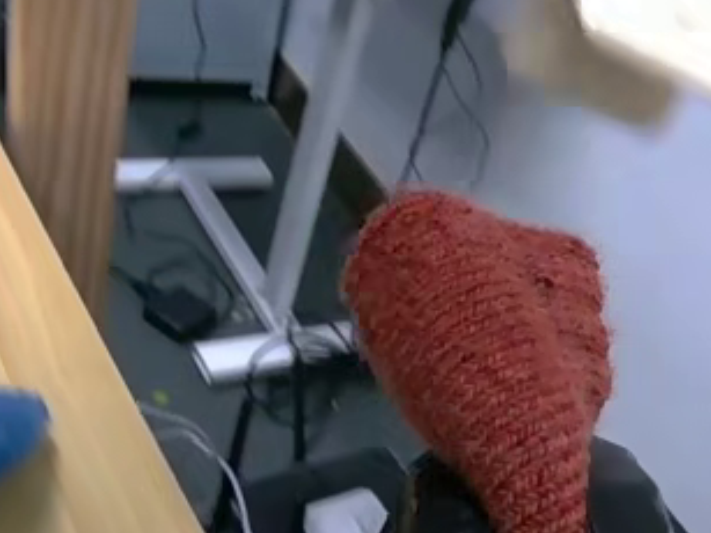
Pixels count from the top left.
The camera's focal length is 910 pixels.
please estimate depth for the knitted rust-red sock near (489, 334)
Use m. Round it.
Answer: Approximately 0.08 m.
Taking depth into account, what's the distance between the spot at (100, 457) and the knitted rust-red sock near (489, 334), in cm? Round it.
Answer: Around 24 cm, point to point.
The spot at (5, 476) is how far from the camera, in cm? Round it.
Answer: I'd say 27 cm.
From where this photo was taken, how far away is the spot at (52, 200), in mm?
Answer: It's 483 mm away.
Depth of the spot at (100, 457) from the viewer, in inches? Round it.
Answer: The depth is 12 in.
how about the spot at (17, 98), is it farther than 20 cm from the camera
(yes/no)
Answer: yes
